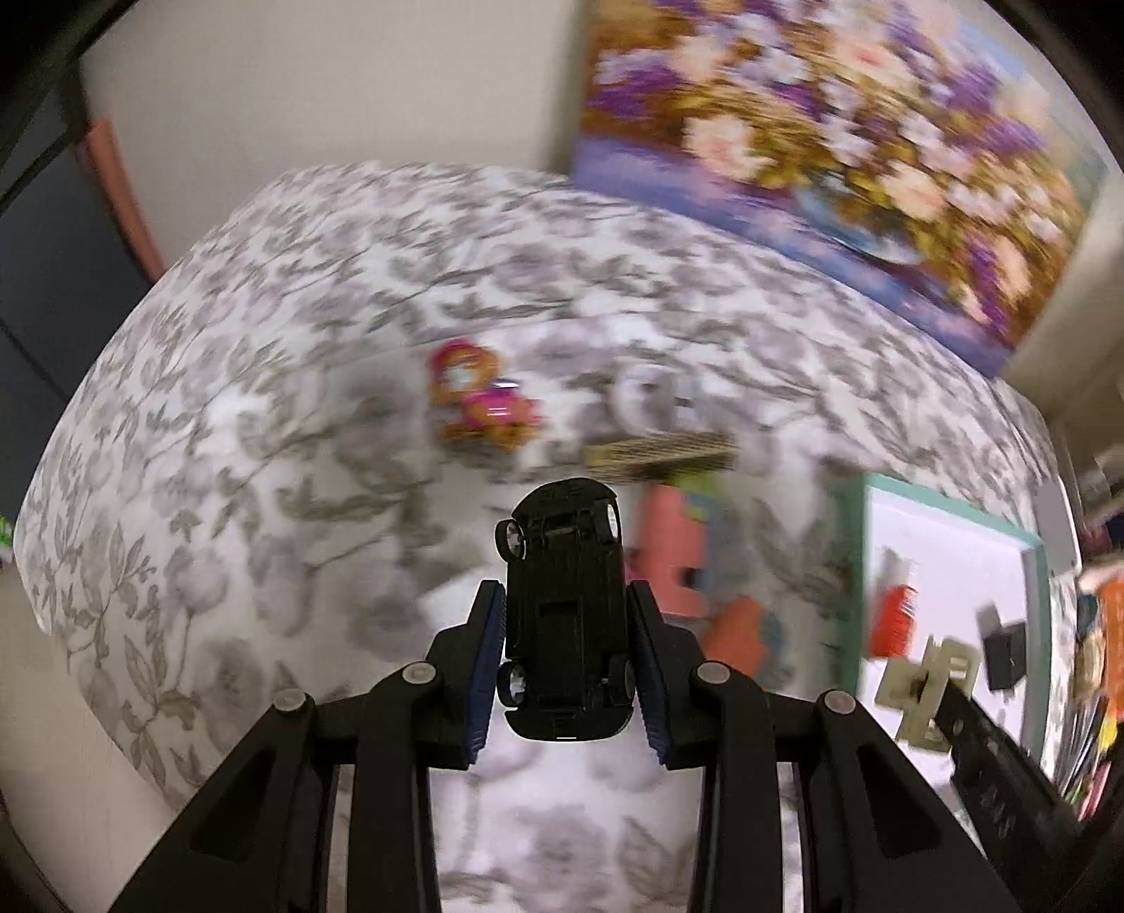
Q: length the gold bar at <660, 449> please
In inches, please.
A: 3 inches.
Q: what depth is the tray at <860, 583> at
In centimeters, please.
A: 20 centimeters.
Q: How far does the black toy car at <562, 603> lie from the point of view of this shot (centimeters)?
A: 11 centimeters.
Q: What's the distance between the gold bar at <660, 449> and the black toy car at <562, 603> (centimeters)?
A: 14 centimeters.
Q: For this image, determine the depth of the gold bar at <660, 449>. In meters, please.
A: 0.23 meters.
